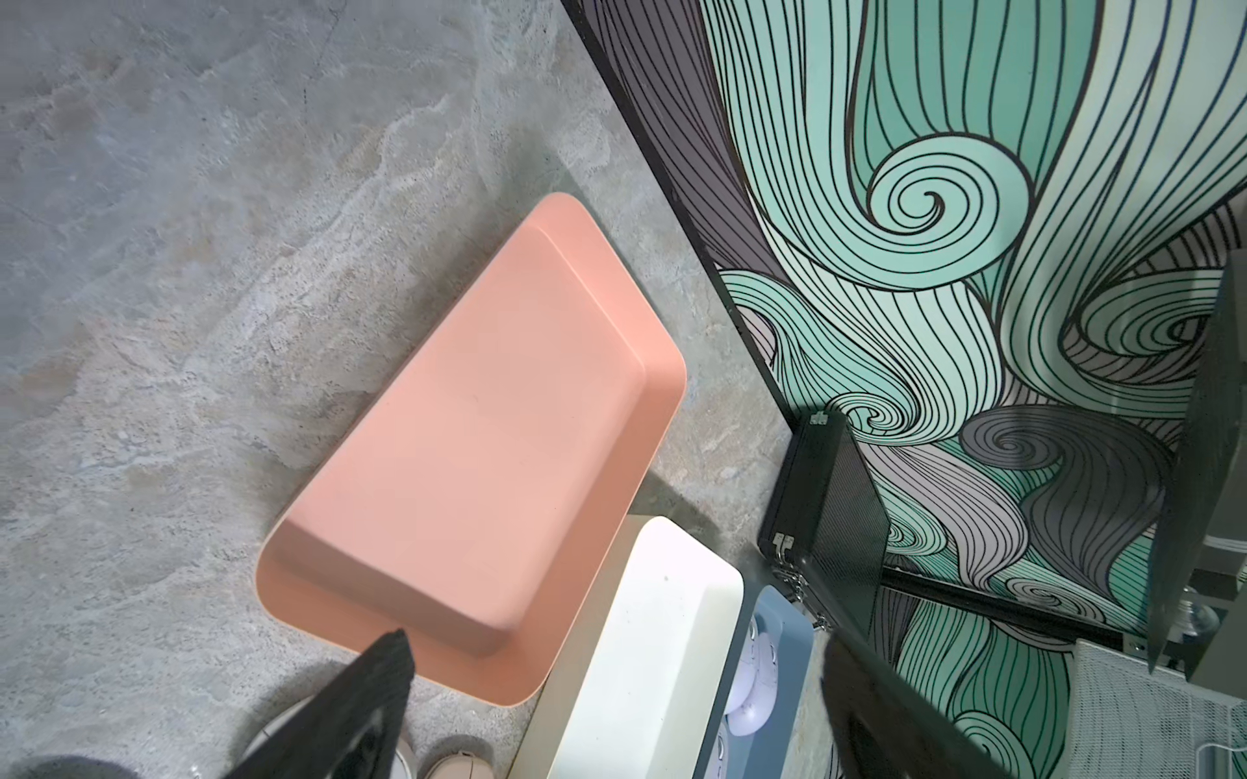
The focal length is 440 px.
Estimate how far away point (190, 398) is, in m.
0.20
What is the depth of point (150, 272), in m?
0.19
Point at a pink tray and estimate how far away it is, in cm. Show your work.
Location: (448, 528)
Endpoints: (386, 389), (628, 506)
Size in the image = sqrt((628 - 386)^2 + (506 - 389)^2) = 269 px
Actual size ≈ 18.3 cm
Distance from the camera = focal length * actual size / size in the image = 440 * 18.3 / 269 = 29.9 cm
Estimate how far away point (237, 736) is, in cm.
21.4
